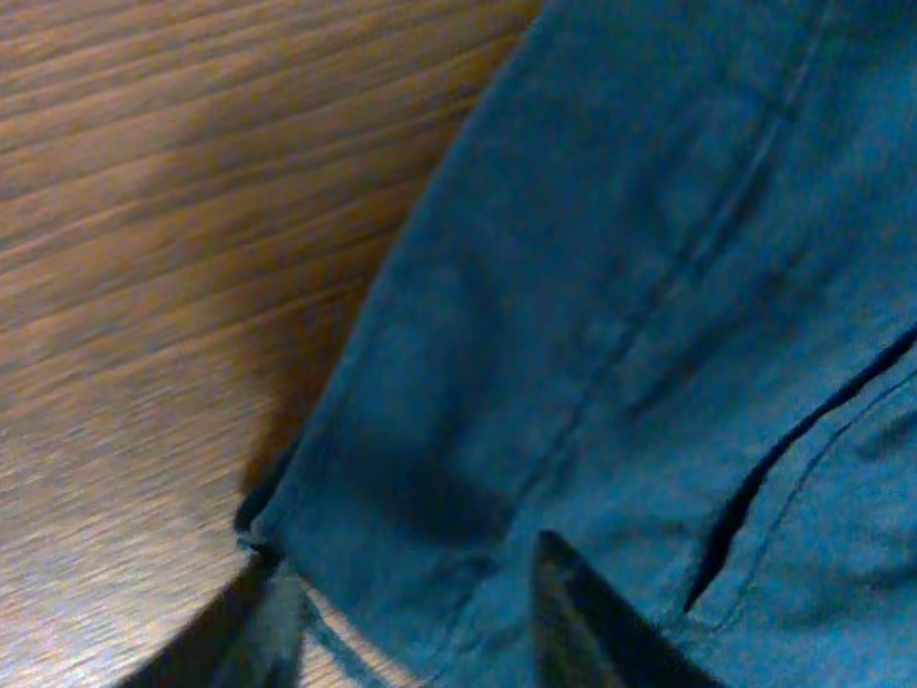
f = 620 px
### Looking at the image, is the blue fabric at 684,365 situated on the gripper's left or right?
right

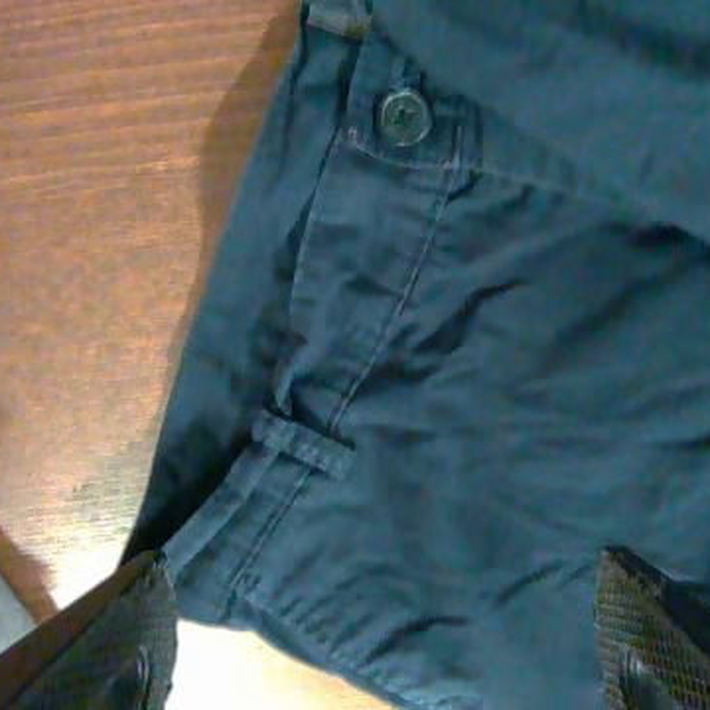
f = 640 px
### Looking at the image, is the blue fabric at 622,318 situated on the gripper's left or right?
right

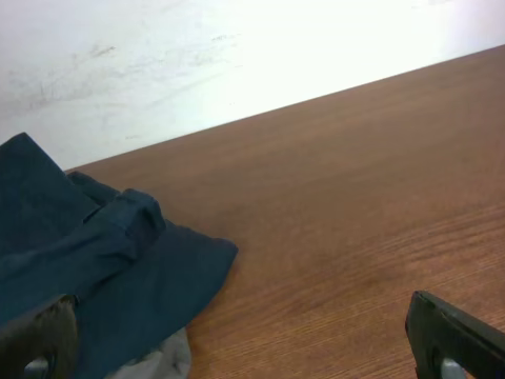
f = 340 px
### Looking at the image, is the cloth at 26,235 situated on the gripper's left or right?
left

